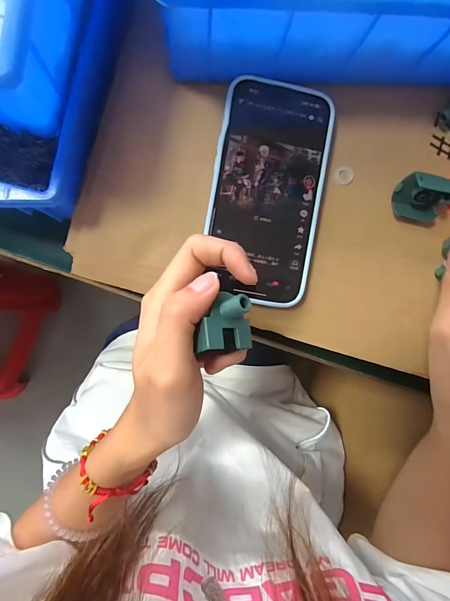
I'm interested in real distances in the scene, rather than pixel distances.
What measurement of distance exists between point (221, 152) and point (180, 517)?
25.4 centimetres

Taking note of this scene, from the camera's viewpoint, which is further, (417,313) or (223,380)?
(223,380)

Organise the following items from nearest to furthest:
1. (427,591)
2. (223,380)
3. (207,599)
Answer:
(207,599) < (427,591) < (223,380)

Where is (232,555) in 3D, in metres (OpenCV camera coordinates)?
(0.006, 0.180, 0.230)

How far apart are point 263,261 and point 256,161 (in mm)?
68

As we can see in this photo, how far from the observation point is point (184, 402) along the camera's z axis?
0.501 ft

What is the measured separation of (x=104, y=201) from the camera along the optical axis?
0.723ft

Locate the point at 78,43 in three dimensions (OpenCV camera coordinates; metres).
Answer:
(-0.086, -0.151, 0.191)

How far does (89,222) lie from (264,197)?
0.391 ft

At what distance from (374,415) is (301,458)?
0.143m

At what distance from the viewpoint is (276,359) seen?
0.399 meters

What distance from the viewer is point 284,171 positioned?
222 millimetres

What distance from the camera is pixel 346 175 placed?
23.6 cm

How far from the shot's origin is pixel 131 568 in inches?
7.32

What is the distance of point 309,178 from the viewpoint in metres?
0.223

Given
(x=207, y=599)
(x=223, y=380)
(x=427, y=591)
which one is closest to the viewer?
(x=207, y=599)

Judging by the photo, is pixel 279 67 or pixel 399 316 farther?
pixel 399 316

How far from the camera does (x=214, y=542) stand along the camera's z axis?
0.780 feet

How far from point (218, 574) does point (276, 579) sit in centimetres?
3.8

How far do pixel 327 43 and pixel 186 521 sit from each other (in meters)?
0.322

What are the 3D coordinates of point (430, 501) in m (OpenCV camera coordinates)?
(0.148, 0.144, 0.232)

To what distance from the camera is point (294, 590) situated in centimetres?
19.4
